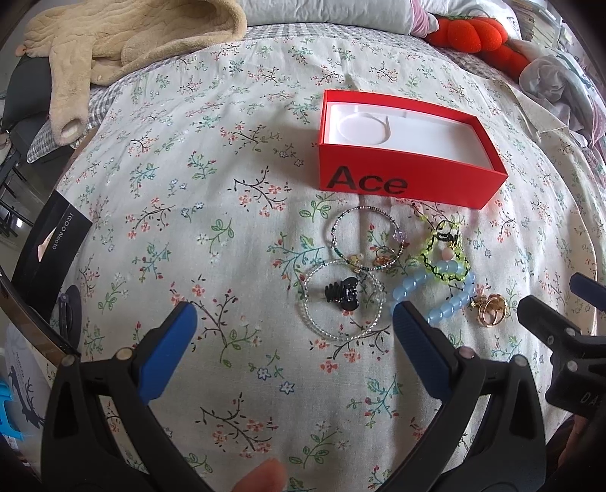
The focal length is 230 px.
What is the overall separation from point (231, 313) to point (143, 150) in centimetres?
25.9

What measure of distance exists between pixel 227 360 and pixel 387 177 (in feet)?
0.626

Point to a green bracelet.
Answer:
[447,254]

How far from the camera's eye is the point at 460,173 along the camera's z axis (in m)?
0.152

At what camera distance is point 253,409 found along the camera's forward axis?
126mm

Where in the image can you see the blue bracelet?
(447, 299)

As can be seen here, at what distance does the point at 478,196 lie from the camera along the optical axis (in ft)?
0.560

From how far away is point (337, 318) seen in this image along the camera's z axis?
0.161 metres

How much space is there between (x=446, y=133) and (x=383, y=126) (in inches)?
2.88

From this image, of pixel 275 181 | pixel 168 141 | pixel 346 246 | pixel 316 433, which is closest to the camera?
pixel 316 433

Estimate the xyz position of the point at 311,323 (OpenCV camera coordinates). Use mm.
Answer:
(13, 61, 159)

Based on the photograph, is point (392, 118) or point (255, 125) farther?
point (255, 125)

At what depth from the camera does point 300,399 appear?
12.9cm

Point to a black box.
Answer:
(46, 250)

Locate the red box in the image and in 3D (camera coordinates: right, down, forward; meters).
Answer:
(409, 159), at (0.090, -0.061, 0.157)

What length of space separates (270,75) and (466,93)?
0.397 meters

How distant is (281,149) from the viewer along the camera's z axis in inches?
9.22

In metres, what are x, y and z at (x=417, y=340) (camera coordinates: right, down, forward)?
(0.052, 0.043, 0.080)

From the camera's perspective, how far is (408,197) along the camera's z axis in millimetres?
199

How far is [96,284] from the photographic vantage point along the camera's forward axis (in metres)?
0.173

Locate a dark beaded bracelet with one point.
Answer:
(366, 238)

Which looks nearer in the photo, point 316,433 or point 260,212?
point 316,433

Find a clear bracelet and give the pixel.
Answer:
[306, 303]
